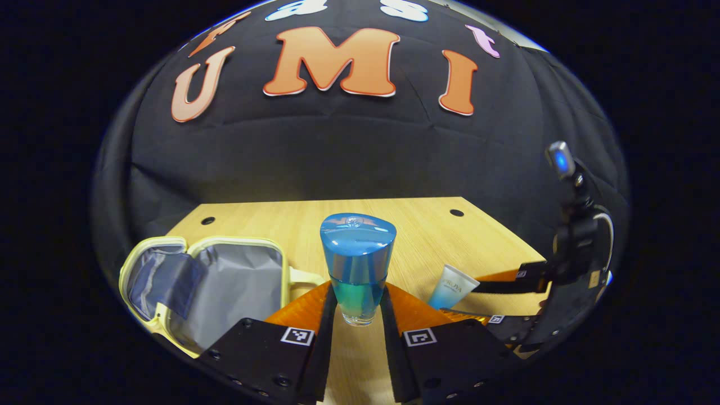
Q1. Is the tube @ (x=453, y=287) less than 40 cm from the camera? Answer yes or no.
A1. yes

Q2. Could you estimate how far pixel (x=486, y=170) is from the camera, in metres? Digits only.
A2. 0.606

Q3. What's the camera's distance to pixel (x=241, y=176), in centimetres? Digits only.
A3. 52.1

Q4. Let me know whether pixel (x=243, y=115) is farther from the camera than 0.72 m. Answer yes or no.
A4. no

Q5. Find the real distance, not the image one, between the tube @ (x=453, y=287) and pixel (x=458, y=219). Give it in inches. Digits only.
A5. 16.9

